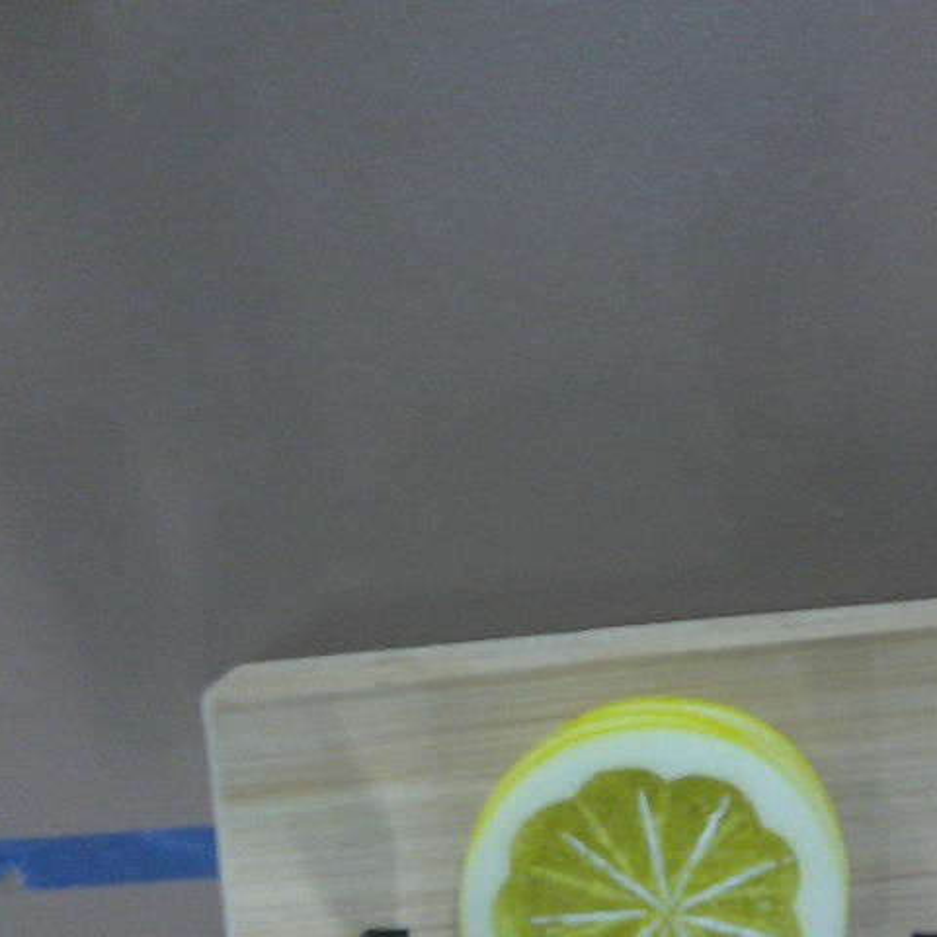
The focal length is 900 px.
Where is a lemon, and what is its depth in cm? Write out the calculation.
Position in the image: (666, 818)
Endpoints: (481, 816), (834, 816)
Apparent span = 834 - 481 = 353 px
Physical span ≈ 5.6 cm
Depth = focal length × physical span / apparent span = 900 × 5.6 / 353 = 14.3 cm
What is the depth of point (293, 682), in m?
0.156
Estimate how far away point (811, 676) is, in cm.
15.3
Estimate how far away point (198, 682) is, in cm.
17.1
